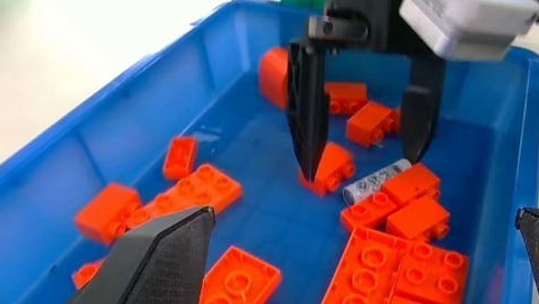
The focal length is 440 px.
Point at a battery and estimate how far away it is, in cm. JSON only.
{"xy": [369, 185], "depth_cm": 25.4}
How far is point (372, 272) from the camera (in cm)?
21.3
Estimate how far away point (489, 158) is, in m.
0.281
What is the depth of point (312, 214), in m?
0.254
